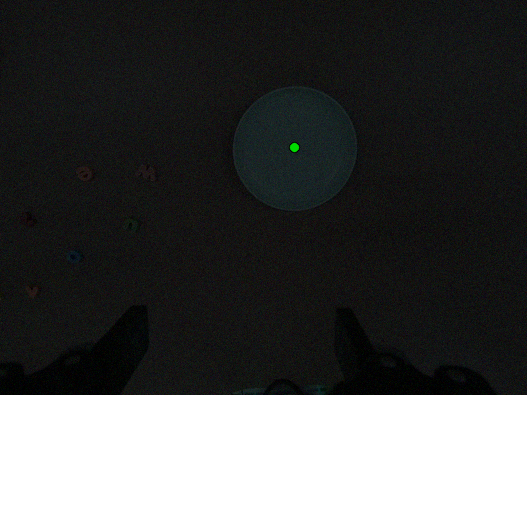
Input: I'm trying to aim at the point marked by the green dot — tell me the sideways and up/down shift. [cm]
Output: Right by 6.2 cm, then up by 10.1 cm.
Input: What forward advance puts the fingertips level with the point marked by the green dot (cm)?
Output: 38.0 cm.
